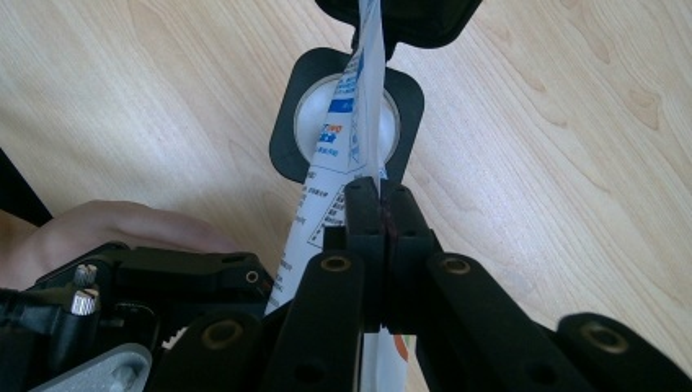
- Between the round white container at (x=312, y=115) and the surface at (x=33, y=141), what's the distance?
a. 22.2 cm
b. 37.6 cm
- a.
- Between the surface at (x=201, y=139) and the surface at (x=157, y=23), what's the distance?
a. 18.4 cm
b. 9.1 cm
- b.
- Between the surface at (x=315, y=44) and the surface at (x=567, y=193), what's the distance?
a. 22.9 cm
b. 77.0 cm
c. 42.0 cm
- a.
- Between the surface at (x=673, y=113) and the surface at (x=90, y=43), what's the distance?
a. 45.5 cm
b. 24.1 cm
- a.
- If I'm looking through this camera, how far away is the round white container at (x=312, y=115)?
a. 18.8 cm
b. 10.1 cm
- a.
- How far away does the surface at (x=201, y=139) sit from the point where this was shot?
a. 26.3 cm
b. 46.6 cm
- a.
